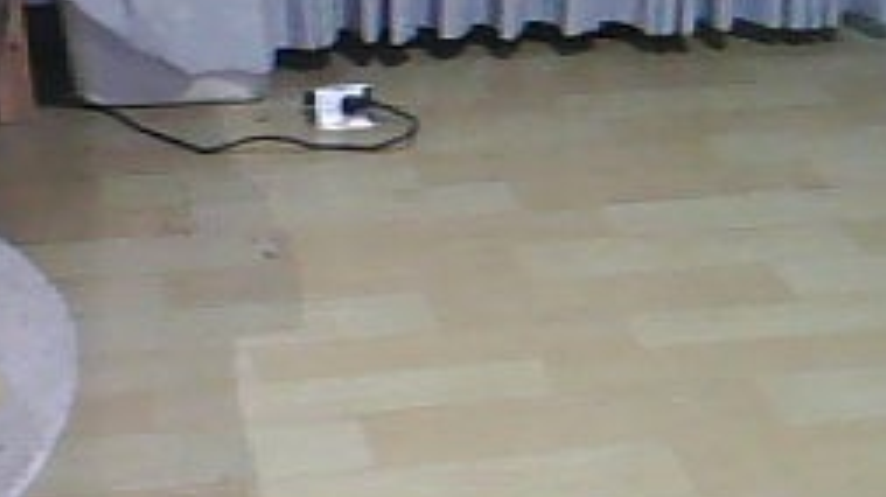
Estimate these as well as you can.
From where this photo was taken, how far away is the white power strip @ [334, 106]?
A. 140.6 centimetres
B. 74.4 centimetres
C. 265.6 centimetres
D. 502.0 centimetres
C
